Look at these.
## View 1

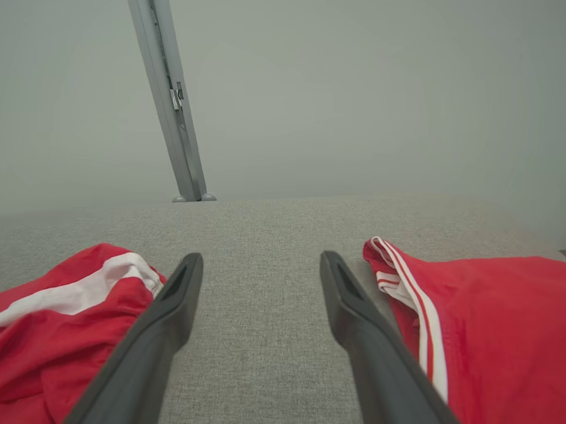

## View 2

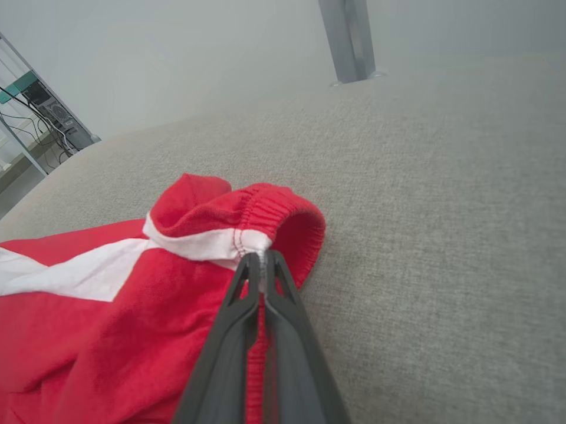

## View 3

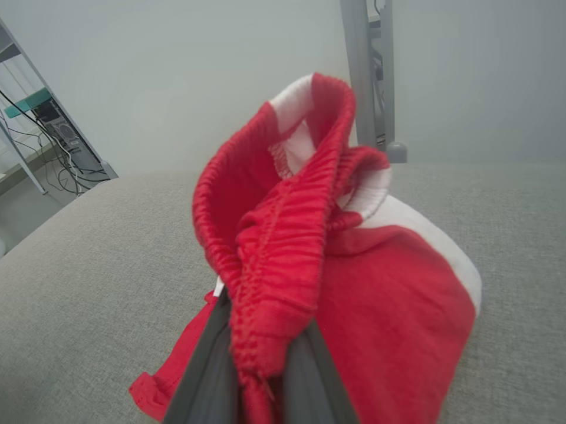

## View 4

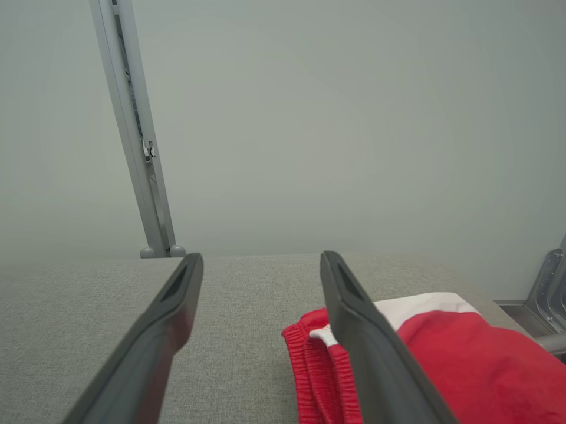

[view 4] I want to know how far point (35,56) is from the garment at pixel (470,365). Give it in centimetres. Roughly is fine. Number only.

84

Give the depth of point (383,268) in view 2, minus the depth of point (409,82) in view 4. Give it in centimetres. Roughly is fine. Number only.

-48

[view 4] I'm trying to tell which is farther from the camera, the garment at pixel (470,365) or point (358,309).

garment at pixel (470,365)

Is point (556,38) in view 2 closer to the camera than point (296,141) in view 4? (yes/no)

Yes

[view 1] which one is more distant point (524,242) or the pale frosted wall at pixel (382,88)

pale frosted wall at pixel (382,88)

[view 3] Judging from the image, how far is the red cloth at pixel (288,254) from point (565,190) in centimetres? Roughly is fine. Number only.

29

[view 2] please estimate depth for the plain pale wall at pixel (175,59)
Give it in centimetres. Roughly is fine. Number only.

70

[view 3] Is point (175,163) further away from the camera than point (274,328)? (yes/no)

Yes

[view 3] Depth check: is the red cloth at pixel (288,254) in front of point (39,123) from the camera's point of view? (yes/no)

Yes

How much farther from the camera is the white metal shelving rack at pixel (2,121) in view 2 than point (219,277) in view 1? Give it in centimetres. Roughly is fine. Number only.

122

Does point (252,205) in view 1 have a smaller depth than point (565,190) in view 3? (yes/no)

No

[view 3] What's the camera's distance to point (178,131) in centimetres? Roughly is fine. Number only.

82

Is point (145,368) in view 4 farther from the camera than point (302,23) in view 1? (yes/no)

No

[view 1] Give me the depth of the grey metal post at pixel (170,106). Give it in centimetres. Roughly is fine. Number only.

65

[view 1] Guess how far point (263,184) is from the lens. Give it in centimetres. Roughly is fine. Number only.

74

